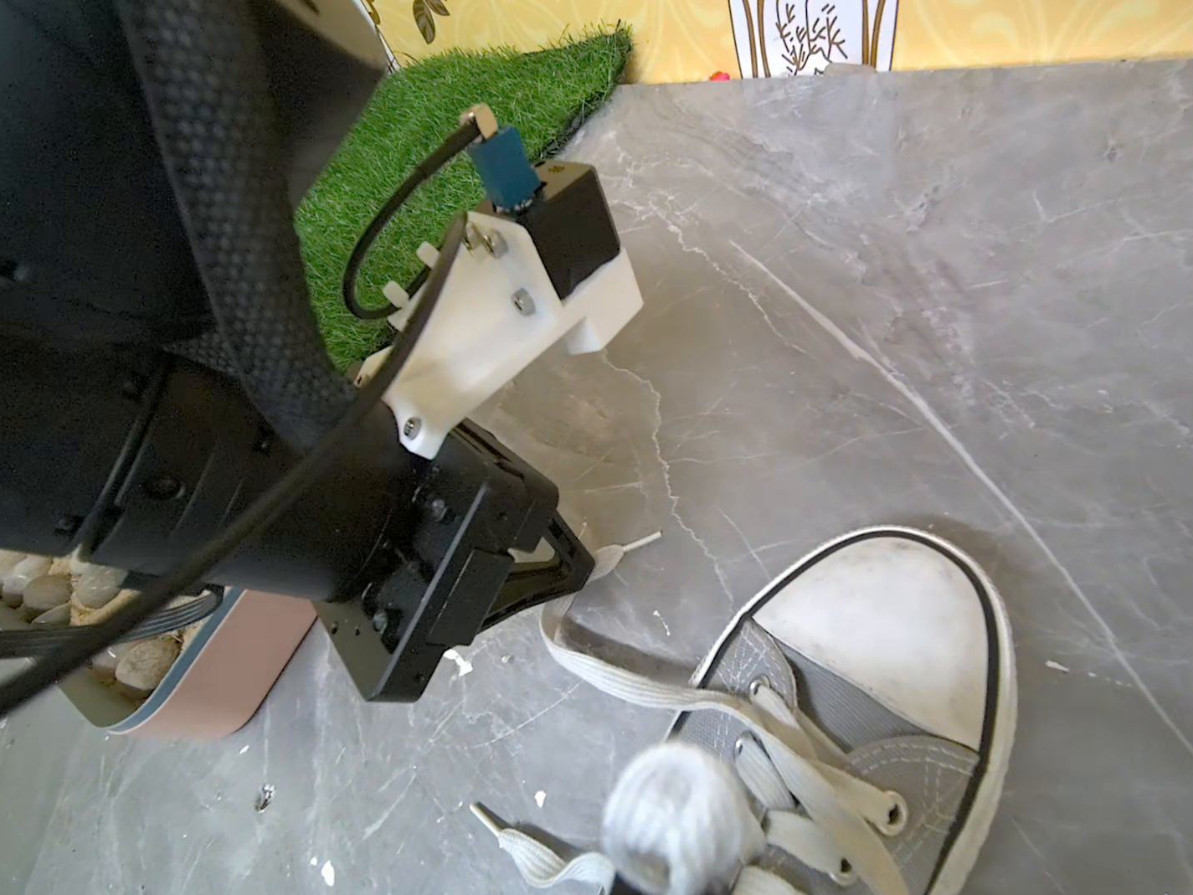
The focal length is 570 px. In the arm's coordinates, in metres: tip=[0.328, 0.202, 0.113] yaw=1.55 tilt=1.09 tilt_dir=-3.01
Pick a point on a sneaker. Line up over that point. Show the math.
Sneaker: pixel (851, 696)
Spot straight below the gripper: (754, 872)
Gap right in the image ≈ 0.036 m
Gap up in the image ≈ 0.037 m
Image right, in the arm's axes = (cos(yaw), sin(yaw)) = (cos(1.55), sin(1.55)) = (0.021, 1.000)
Image up, in the arm's axes = (-sin(yaw), cos(yaw)) = (-1.000, 0.021)
Move = gap right × image right + gap up × image up = 0.036 × (0.021, 1.000) + 0.037 × (-1.000, 0.021) = (-0.036, 0.037) m
New position = tip + move = (0.328, 0.202) + (-0.036, 0.037) = (0.292, 0.239) m
Distance to move = √((-0.036)² + 0.037²) = 0.052 m
Lined up before moving (within 0.02 m)? 0.052 ≥ 0.02, so no
